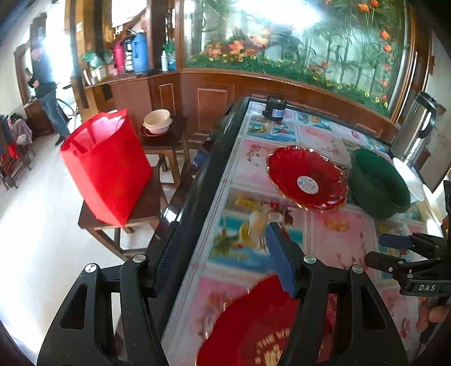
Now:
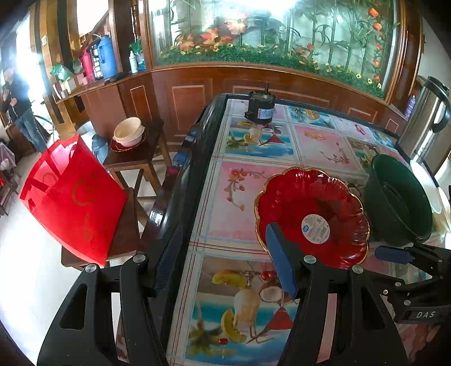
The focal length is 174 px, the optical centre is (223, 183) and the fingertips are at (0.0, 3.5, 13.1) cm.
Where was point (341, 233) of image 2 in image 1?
[326, 190]
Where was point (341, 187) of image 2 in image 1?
[327, 160]
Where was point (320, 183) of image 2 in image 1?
[311, 155]
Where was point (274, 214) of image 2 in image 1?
[278, 169]
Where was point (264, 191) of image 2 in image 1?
[272, 154]
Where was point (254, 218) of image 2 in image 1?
[265, 169]
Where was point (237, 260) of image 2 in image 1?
[252, 193]
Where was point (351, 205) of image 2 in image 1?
[334, 173]
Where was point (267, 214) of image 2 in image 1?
[274, 167]
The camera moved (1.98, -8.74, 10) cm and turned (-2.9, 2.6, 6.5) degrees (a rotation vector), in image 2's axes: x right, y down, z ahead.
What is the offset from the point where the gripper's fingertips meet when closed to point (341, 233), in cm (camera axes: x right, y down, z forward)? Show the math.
Match in image 1: (326, 190)
Lens distortion: too large to triangulate
Depth by eye: about 18.2 cm
Right of the camera: about 15.4 cm
Down from the camera: about 6.5 cm
From the fingertips = (right, down, depth) - fingertips = (15.4, 6.5, 18.2) - (0.0, 3.5, 13.1) = (15.4, 3.0, 5.1) cm
Between the fingers? no
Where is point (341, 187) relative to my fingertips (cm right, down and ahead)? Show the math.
Match in image 1: (327, 160)
Lens distortion: too large to triangulate
Depth by eye: about 20.3 cm
Right of the camera: about 16.5 cm
Down from the camera: about 0.4 cm
From the fingertips = (right, down, depth) - fingertips = (16.5, 0.4, 20.3) - (0.0, 3.5, 13.1) = (16.5, -3.1, 7.2) cm
Between the fingers? no
